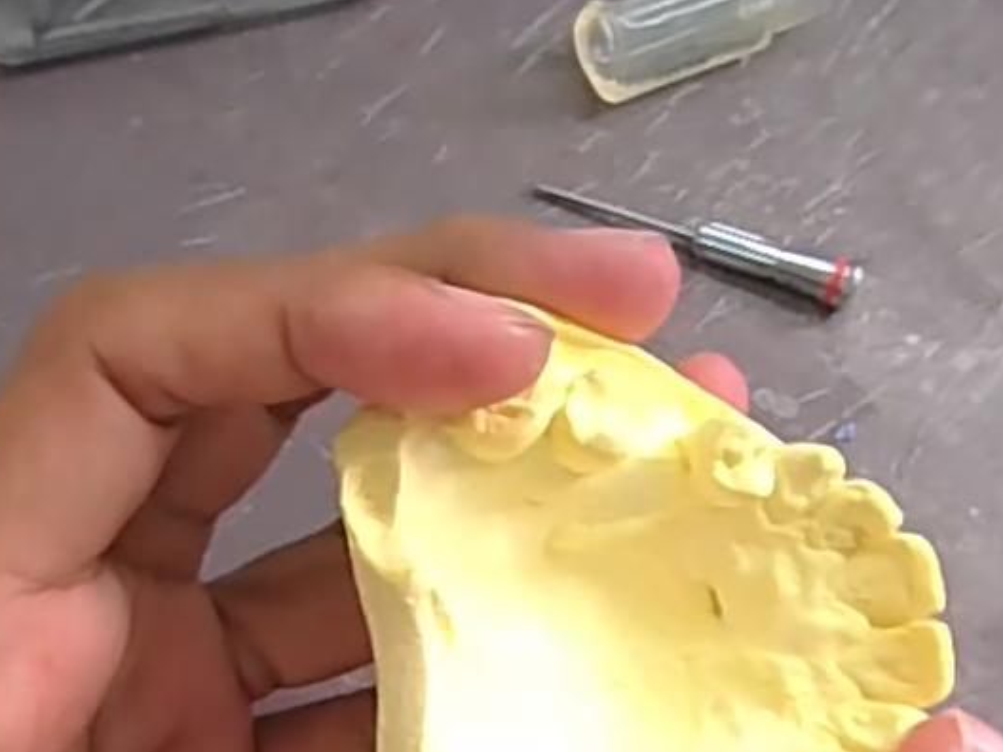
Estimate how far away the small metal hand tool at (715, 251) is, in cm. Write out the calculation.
Edges: (535, 185), (851, 292)
True span parallel to the image plane ≈ 6.1 cm
Span in pixels = √((851 − 535)² + (292 − 185)²) = 334 px
Focal length ≈ 1200 px
Distance from the camera = focal length × true span / span in pixels = 1200 × 6.1 / 334 = 21.9 cm
